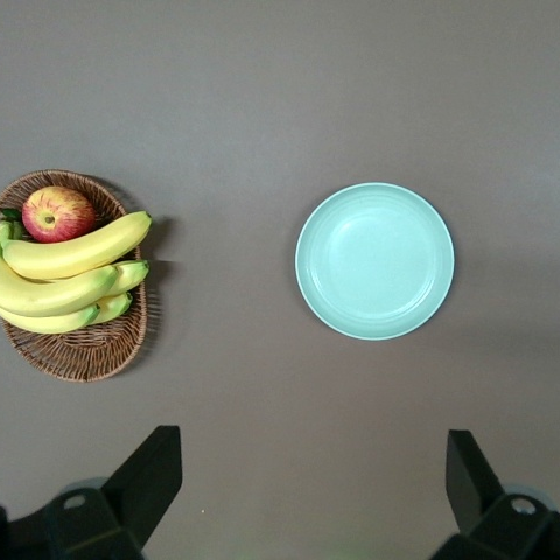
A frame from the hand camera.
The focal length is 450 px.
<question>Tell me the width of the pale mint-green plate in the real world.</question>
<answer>7.8 inches</answer>
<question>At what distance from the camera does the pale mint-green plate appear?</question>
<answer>23.1 inches</answer>
